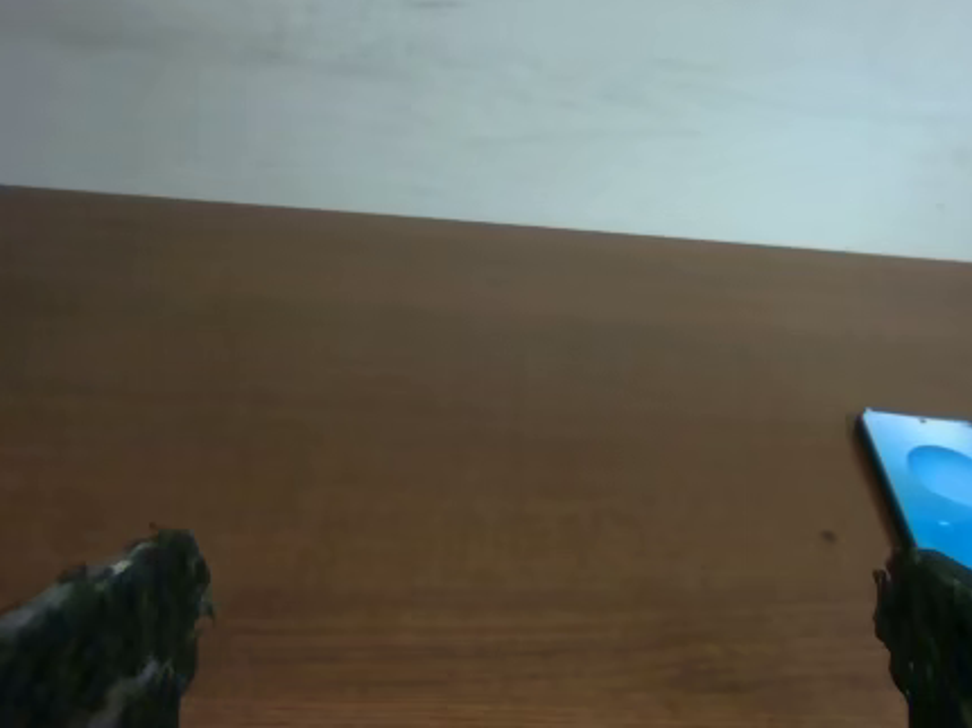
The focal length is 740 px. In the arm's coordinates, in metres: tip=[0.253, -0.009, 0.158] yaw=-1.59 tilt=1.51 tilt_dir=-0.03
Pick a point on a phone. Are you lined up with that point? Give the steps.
Phone: pixel (966, 512)
Where the gripper would land if it went straight down: below the picture
Offset right in the picture ≈ 0.222 m
Offset up in the picture ≈ 0.204 m
Picture right, in the arm's axes = (cos(yaw), sin(yaw)) = (cos(-1.59), sin(-1.59)) = (-0.019, -1.000)
Picture up, in the arm's axes = (-sin(yaw), cos(yaw)) = (1.000, -0.019)
Move = offset right × picture right + offset up × picture up = 0.222 × (-0.019, -1.000) + 0.204 × (1.000, -0.019) = (0.200, -0.226) m
Goal = tip + move = (0.253, -0.009) + (0.200, -0.226) = (0.453, -0.235) m
Length of the move = √(0.200² + (-0.226)²) = 0.302 m
Lined up (within 0.02 m)? 0.302 ≥ 0.02, so no
